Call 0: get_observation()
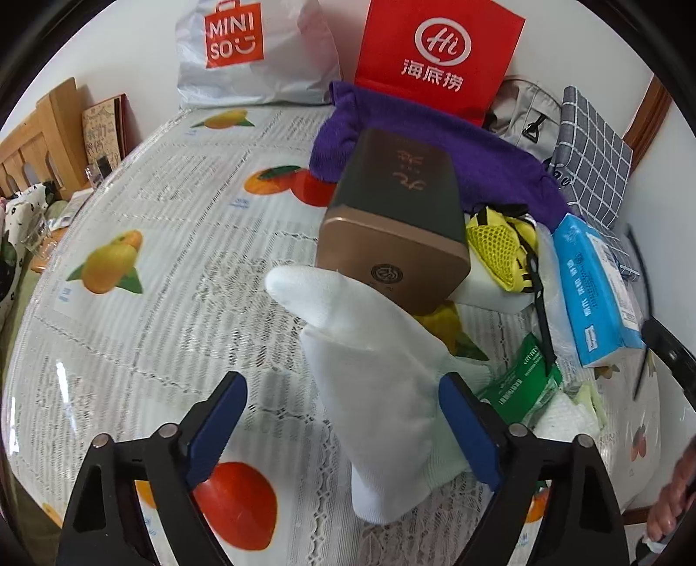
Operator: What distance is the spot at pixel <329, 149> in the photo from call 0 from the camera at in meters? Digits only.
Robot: 0.200
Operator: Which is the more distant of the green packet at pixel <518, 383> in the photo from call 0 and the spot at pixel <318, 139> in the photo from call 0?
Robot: spot at pixel <318, 139> in the photo from call 0
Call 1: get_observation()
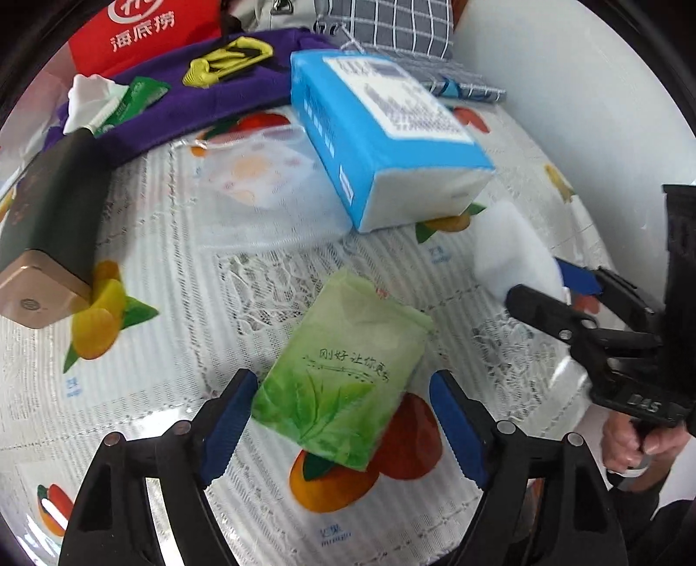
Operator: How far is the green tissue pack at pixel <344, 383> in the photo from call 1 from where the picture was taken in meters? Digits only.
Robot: 0.097
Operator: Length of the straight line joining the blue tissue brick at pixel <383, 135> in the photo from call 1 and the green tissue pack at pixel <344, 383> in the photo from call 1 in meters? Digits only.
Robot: 0.114
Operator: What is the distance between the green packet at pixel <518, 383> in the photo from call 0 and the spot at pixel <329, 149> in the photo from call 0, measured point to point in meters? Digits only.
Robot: 0.233
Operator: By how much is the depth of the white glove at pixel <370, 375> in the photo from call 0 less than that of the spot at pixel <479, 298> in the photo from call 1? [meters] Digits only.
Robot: 0.056
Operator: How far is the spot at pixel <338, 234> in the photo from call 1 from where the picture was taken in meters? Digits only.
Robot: 0.152
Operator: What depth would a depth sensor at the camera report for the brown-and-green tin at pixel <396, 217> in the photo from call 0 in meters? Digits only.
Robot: 0.125
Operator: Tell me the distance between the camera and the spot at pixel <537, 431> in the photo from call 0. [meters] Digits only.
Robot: 0.127
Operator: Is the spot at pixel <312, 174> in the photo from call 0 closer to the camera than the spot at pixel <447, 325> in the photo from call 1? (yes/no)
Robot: no
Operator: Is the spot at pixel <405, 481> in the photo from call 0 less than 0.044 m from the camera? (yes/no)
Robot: no
